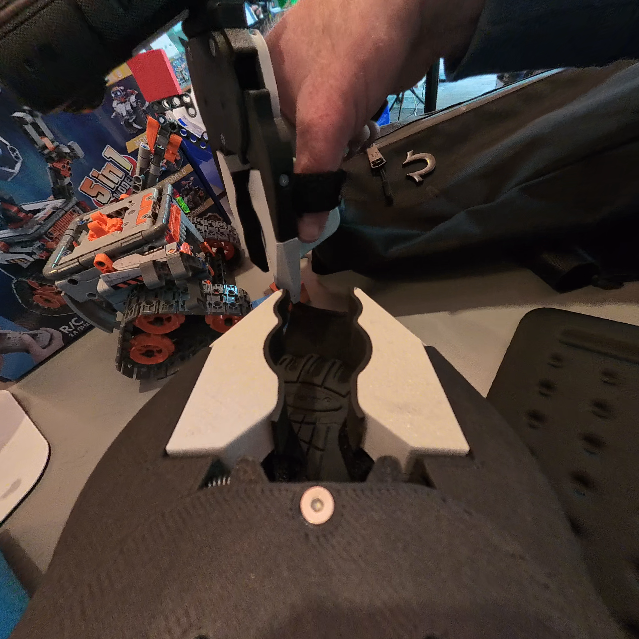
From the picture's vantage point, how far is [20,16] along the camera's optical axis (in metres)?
0.090

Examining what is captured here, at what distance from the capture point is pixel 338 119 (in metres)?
0.131

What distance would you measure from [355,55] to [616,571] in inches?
9.63

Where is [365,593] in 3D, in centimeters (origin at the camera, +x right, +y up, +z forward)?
(0.7, -4.1, 4.0)

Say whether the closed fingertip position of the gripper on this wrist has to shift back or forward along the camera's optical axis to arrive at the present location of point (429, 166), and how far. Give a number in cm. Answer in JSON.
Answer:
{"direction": "forward", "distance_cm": 10.0}

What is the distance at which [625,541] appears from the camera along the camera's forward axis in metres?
0.114

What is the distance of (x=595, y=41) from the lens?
12.2 cm

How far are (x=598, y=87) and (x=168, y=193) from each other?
1.155ft

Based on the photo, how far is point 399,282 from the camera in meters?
0.255

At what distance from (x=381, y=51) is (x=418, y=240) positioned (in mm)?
110

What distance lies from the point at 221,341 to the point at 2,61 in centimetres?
12.3

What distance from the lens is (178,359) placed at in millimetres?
265

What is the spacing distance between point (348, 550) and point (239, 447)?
0.032 metres

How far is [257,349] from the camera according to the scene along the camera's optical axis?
3.61 inches

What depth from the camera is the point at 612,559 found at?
0.112 meters

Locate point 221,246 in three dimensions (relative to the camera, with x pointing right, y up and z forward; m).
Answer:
(-0.117, 0.087, 0.318)

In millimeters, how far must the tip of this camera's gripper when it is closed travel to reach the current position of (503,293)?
166

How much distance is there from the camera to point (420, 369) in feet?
0.274

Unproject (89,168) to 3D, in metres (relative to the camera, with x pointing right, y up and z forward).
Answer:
(-0.225, 0.147, 0.262)

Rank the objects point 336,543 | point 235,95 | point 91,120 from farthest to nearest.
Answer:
1. point 91,120
2. point 235,95
3. point 336,543

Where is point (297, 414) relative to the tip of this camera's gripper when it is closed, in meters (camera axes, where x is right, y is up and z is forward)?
(-0.015, -0.078, 0.025)

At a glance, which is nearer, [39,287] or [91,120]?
[91,120]

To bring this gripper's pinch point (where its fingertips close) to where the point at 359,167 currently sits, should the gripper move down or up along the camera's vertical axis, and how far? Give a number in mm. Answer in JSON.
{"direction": "up", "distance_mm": 139}

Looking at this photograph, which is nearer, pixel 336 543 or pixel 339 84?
pixel 336 543

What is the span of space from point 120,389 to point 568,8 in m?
0.393

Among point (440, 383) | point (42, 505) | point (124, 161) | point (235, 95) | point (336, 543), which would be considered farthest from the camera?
point (124, 161)

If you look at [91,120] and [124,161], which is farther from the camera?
[124,161]
